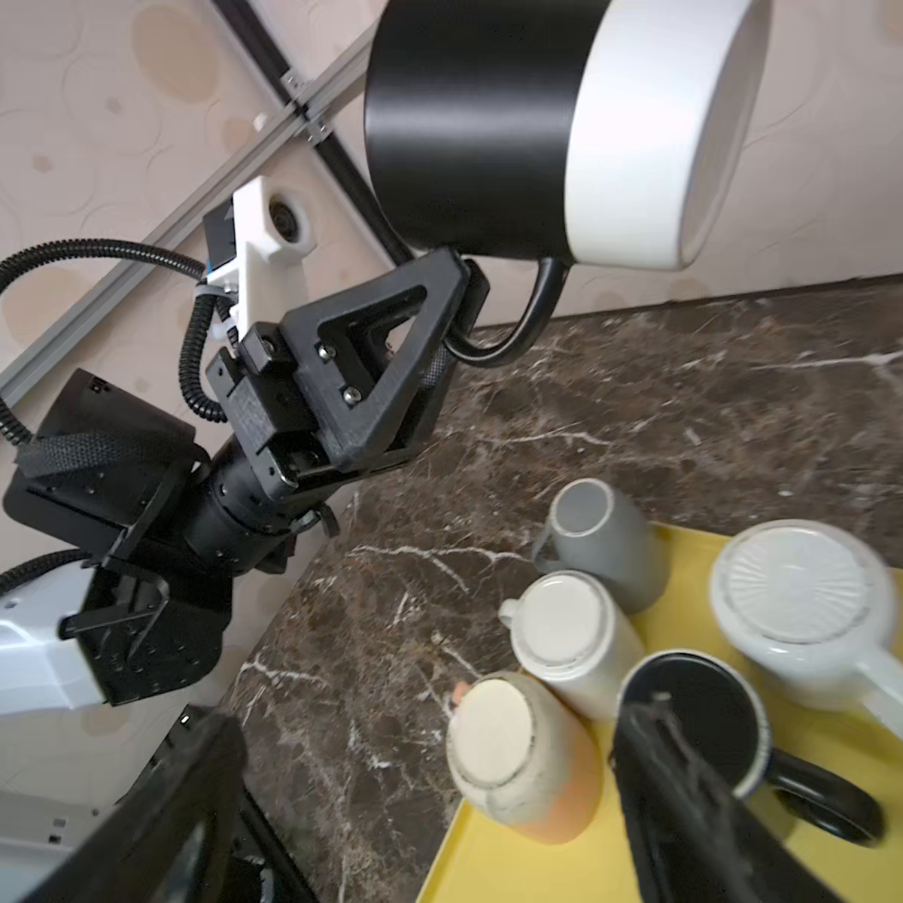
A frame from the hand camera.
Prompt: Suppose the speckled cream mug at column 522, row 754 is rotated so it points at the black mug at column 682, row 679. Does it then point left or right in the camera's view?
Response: right

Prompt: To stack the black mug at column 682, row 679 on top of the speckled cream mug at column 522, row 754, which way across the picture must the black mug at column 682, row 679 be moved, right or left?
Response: left

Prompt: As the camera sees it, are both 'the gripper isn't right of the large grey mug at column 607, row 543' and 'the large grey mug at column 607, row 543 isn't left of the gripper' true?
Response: yes

